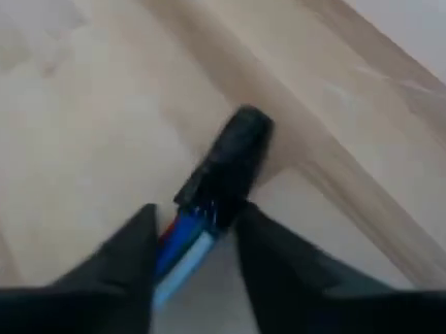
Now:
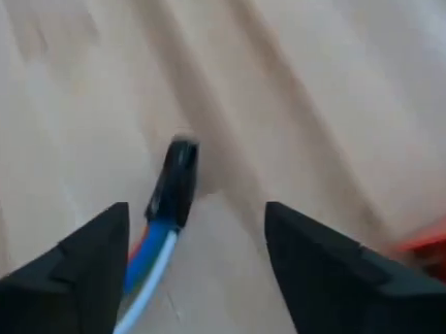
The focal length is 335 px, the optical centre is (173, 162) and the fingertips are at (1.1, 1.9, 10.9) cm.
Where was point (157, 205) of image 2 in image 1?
[194, 188]
